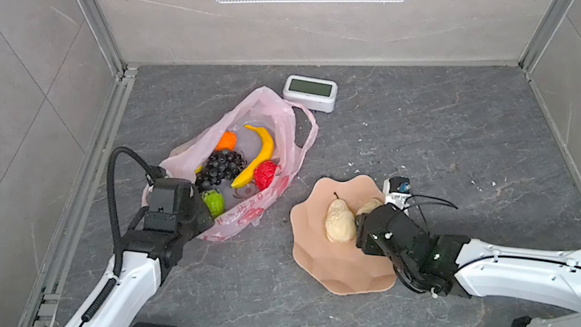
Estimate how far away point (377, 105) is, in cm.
114.0
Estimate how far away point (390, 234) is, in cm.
66.0
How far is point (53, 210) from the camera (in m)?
0.97
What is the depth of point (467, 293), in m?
0.60
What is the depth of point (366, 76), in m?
1.21
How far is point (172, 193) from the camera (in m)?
0.66
